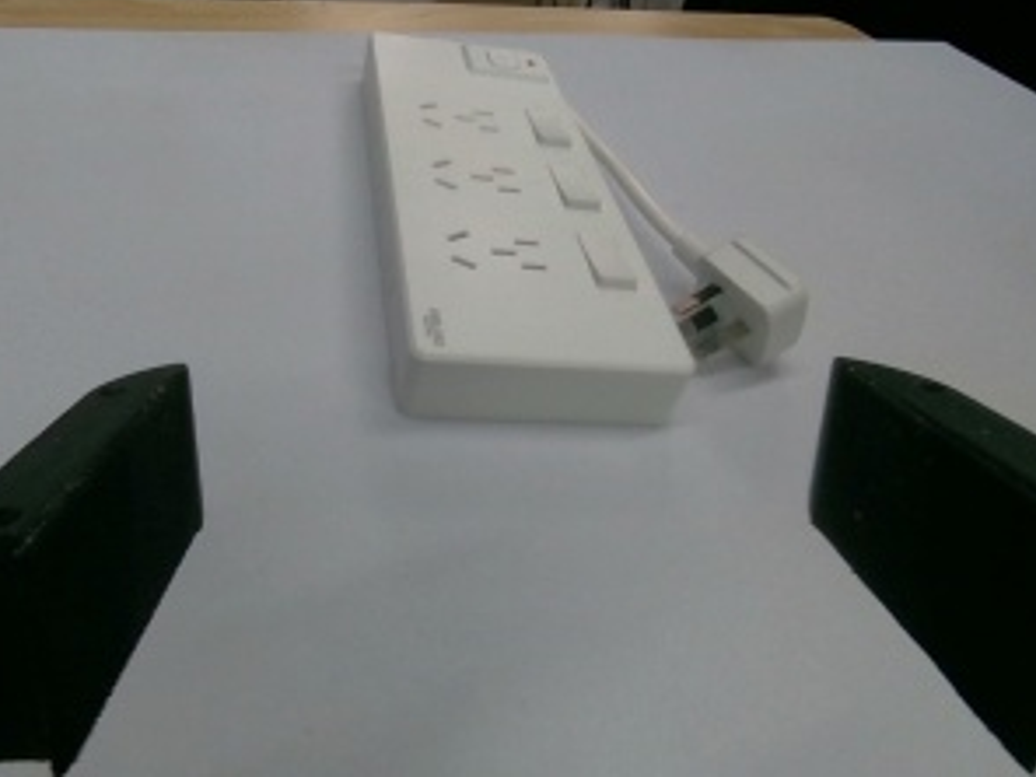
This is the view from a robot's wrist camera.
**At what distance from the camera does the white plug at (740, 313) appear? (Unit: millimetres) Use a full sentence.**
The z-distance from the camera to the white plug at (740, 313) is 251 millimetres.

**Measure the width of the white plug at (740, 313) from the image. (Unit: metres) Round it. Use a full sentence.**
Side to side, the width of the white plug at (740, 313) is about 0.04 metres.

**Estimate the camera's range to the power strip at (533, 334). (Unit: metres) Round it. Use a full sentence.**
The z-distance from the camera to the power strip at (533, 334) is 0.22 metres.

